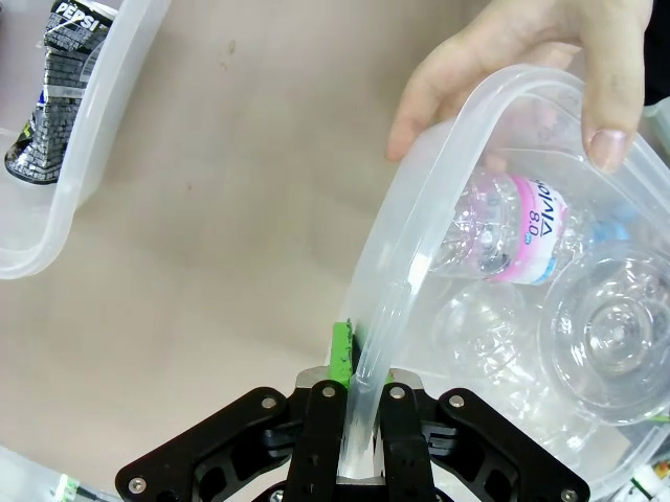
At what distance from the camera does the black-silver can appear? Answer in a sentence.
Along the camera's viewing axis, the black-silver can is 5.8 in out.
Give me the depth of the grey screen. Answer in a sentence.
The camera can't see the grey screen from here.
